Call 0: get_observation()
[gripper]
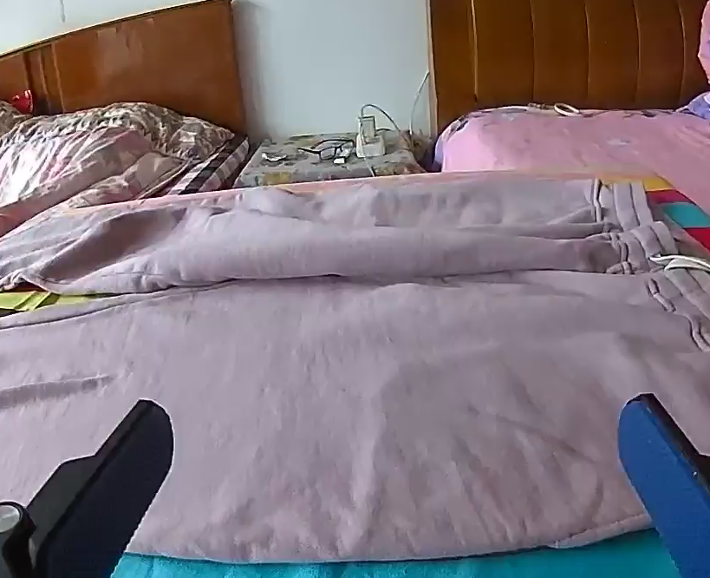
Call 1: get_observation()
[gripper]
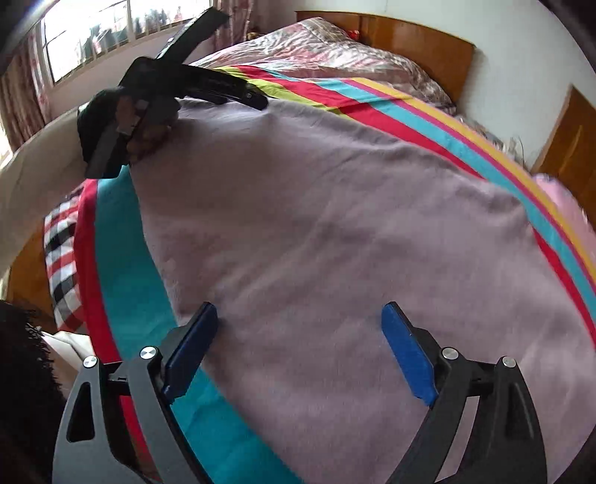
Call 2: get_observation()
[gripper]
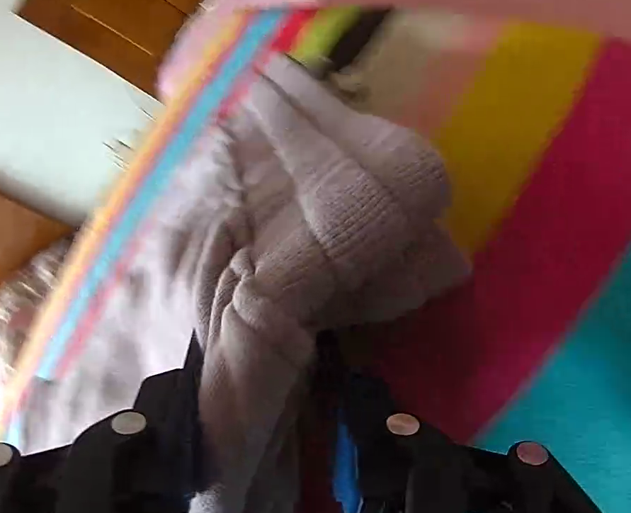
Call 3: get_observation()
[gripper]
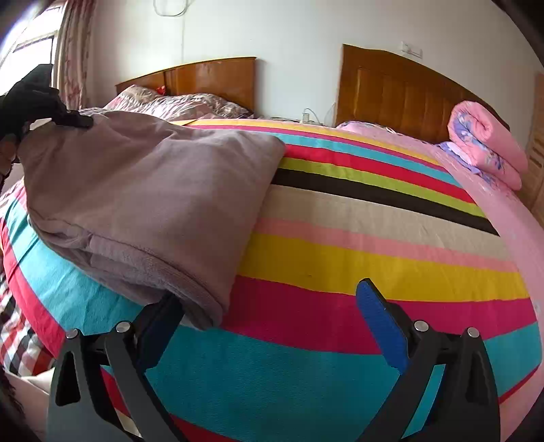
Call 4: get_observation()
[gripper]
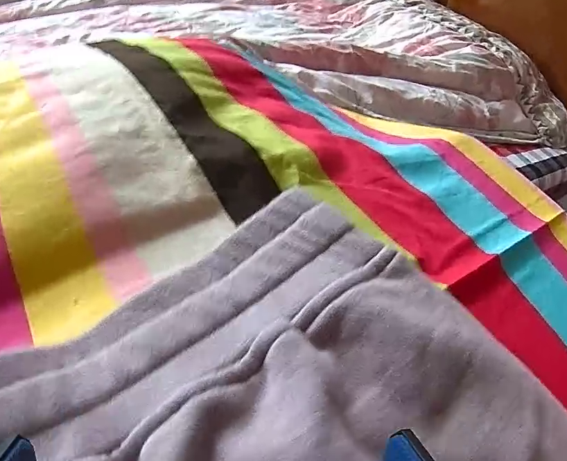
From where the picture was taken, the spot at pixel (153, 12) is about 107.0 cm away.
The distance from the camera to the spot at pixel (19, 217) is 21.8 cm.
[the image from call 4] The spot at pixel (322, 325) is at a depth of 14.7 cm.
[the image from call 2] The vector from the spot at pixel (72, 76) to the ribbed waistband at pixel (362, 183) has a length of 158.6 cm.
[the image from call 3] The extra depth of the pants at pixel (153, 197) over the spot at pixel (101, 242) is 3.5 cm.
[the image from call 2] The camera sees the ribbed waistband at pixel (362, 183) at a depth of 11.0 cm.
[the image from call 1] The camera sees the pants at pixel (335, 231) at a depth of 14.5 cm.
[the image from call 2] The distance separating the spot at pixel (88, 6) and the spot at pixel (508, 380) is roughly 149.5 cm.
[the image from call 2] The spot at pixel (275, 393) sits 9.7 cm from the camera.
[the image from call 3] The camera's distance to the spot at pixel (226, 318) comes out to 12.0 cm.
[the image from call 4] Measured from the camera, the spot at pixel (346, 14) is 124.8 cm away.
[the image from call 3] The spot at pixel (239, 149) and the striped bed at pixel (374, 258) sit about 17.0 cm from each other.
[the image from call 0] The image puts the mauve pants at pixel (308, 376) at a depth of 32.9 cm.
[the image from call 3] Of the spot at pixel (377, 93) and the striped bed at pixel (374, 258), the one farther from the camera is the spot at pixel (377, 93).
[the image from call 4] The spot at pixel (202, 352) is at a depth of 13.8 cm.
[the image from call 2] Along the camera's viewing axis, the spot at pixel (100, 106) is 138.6 cm out.
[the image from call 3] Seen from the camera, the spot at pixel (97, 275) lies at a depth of 10.7 cm.
